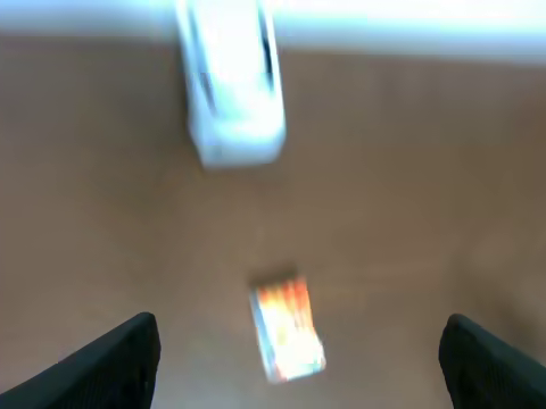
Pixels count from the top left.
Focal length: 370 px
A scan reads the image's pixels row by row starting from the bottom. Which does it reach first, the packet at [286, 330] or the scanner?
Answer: the packet
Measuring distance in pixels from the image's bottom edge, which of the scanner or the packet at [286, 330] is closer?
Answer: the packet
